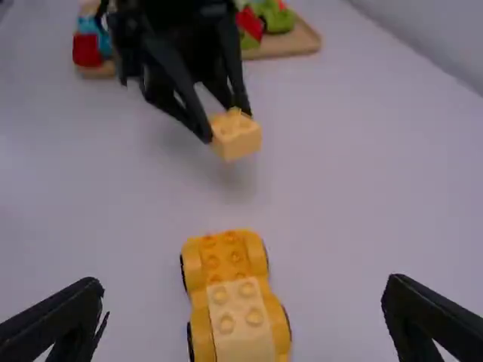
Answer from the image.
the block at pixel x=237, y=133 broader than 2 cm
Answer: yes
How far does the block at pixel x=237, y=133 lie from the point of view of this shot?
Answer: Maybe 0.20 m.
